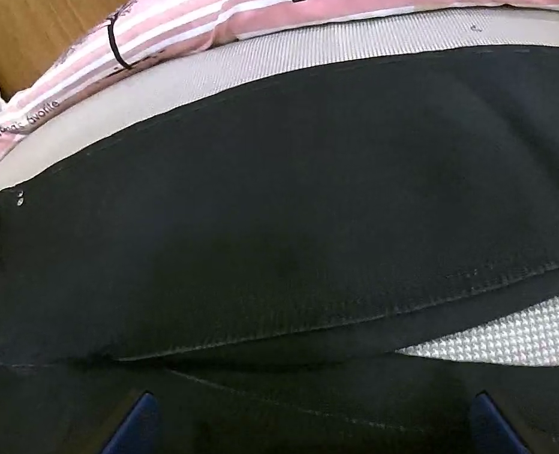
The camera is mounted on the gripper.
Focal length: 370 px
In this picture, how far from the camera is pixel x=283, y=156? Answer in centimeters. 20.4 cm
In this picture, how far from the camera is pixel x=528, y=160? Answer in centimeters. 15.4 cm
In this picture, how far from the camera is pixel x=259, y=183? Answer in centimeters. 19.7 cm
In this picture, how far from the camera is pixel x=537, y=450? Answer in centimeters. 5.9 cm
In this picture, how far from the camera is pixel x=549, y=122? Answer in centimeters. 16.3 cm
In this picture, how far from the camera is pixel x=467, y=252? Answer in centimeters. 13.8 cm
